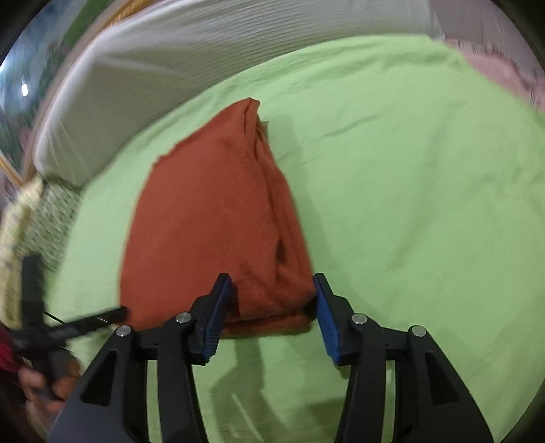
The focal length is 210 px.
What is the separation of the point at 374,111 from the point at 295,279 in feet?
0.633

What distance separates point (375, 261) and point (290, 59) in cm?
37.8

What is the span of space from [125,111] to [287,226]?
495 millimetres

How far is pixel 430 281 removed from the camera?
8.8cm

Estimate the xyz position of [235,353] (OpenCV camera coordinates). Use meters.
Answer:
(-0.024, 0.086, 0.118)

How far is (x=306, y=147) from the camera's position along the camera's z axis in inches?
7.60

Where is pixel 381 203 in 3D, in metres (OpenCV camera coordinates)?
(0.076, -0.014, 0.129)

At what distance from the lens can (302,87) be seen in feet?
0.862

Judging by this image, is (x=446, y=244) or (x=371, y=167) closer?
(x=446, y=244)

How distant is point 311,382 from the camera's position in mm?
90

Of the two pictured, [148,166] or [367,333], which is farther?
[148,166]

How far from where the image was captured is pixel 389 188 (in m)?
0.132

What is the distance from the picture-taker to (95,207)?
1.362ft

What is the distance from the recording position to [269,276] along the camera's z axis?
12.0 cm

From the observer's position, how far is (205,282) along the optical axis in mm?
144

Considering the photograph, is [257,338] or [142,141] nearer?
[257,338]

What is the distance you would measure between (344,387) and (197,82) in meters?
0.503

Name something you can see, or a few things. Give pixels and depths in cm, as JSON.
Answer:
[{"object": "white ribbed bolster", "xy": [204, 51], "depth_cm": 28.7}, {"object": "cloth", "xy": [211, 218], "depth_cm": 16.5}]
